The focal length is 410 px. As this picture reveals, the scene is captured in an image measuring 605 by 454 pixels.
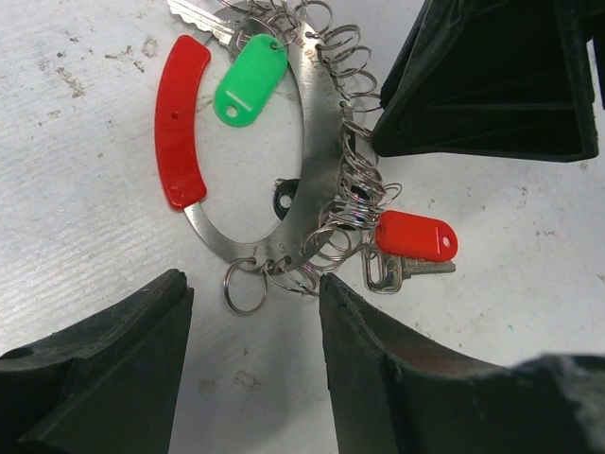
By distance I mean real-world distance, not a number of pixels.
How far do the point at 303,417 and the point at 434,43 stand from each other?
15.2cm

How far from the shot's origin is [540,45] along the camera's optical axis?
0.411 ft

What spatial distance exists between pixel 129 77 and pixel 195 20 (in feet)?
0.145

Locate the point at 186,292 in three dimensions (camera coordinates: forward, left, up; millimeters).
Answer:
(137, 40, -23)

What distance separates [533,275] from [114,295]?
217 millimetres

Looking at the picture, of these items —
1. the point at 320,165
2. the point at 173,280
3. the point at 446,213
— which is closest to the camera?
the point at 173,280

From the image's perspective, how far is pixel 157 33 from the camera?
0.184 m

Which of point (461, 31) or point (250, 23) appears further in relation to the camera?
point (250, 23)

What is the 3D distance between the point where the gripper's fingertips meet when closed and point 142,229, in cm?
5.4

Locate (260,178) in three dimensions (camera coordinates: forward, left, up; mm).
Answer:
(189, 20, 22)

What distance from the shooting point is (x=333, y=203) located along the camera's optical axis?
19.6 cm

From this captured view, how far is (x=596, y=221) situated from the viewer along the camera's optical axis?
0.866ft

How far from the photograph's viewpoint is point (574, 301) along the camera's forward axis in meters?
0.244

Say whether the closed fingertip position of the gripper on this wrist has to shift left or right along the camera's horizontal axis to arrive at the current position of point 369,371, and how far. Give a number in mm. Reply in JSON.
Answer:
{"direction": "right", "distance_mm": 30}

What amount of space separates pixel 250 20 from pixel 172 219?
0.108 metres

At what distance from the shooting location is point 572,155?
0.138 meters

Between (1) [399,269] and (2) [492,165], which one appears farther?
(2) [492,165]

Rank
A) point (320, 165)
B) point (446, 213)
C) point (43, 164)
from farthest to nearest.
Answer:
point (446, 213)
point (320, 165)
point (43, 164)

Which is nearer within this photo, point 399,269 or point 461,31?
point 461,31

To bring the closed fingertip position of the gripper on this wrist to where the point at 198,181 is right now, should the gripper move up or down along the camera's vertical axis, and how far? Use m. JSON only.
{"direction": "up", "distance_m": 0.038}

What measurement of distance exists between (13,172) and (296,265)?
0.402 feet

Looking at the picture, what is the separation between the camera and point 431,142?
0.560 ft

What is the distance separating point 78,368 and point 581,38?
0.138m

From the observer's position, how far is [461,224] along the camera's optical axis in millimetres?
226

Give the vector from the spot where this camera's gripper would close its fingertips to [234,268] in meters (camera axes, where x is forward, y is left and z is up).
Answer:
(0.027, 0.011, 0.001)

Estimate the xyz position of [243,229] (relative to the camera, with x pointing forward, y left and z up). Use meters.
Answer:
(0.181, 0.027, -0.001)

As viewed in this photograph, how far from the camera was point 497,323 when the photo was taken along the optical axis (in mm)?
221
